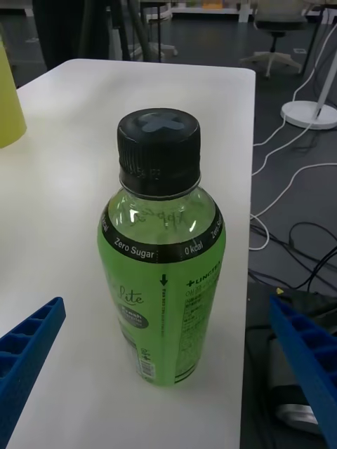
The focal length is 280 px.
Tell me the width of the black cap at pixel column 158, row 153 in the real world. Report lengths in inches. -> 1
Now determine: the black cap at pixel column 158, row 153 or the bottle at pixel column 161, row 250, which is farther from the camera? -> bottle
